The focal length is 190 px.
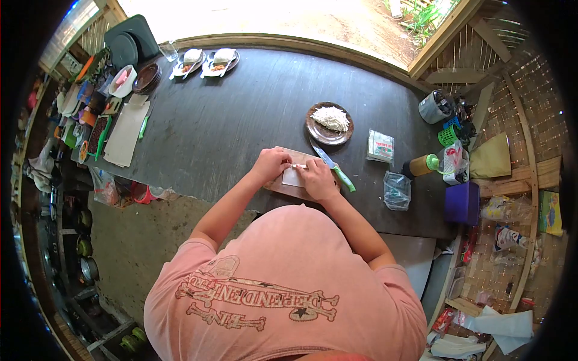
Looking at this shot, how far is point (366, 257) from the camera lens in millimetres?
443

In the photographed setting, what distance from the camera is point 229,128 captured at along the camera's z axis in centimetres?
67.2

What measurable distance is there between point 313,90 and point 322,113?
135mm

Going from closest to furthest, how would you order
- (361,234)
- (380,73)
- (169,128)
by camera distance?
1. (361,234)
2. (169,128)
3. (380,73)

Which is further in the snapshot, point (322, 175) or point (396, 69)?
point (396, 69)

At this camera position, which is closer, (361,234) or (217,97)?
(361,234)

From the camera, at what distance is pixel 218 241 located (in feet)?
1.537

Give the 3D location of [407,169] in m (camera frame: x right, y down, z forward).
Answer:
(0.498, -0.080, 0.681)

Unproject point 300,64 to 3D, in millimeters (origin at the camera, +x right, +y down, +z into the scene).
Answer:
(41, -586, 735)

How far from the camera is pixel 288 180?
2.119 ft

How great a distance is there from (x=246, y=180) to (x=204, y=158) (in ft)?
0.898

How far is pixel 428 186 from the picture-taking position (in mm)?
706

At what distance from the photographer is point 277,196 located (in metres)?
0.665

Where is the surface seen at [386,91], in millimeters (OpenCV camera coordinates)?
(480, -487, 751)

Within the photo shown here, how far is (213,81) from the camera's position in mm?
695

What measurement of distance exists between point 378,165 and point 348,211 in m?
0.308

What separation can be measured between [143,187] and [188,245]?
1464 mm

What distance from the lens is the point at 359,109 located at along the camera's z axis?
72.4 cm

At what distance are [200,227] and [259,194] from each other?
0.893 ft

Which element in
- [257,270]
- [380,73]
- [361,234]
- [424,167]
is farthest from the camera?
[380,73]

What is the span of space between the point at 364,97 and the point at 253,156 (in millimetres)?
572

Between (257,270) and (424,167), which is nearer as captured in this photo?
(257,270)

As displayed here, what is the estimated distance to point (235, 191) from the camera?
48.7cm
